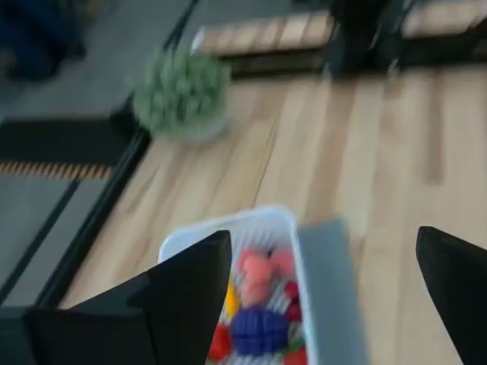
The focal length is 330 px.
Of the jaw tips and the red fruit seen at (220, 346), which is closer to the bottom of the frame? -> The red fruit seen at (220, 346).
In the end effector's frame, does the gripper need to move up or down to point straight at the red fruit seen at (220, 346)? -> down
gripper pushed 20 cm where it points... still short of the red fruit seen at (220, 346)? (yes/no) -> No.
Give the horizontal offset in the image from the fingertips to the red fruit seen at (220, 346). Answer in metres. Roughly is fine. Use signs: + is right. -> -0.08
